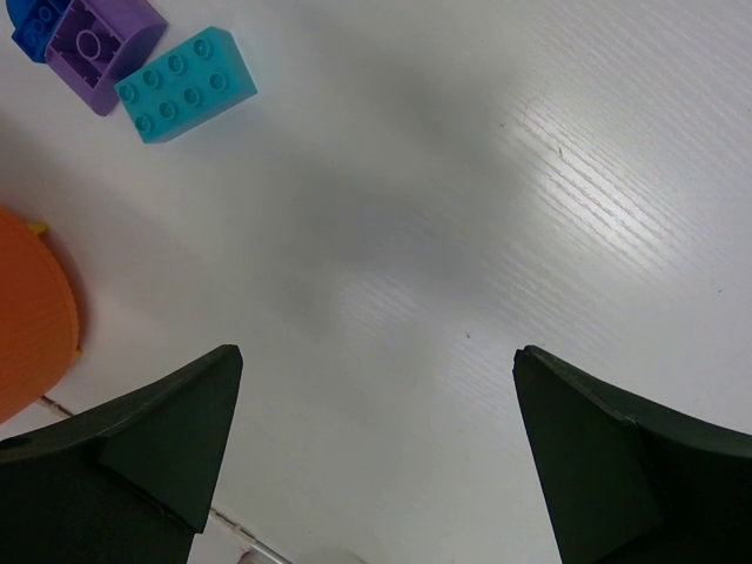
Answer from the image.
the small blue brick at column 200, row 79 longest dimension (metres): 0.066
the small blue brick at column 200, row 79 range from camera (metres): 0.224
